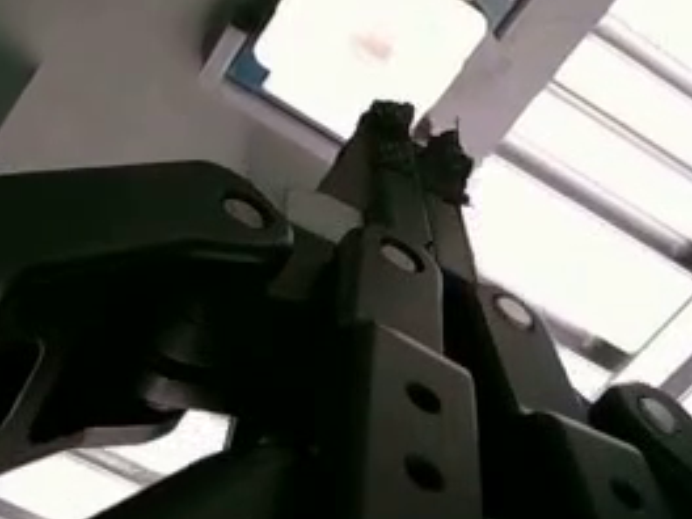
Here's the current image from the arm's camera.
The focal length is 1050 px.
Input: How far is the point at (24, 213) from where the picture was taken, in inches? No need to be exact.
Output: 4 in
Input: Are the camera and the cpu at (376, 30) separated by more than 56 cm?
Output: no
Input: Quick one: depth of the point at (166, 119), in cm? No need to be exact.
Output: 26 cm
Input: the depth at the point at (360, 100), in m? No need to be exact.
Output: 0.25 m
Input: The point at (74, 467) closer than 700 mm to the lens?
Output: yes
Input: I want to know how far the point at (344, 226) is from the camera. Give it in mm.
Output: 134 mm
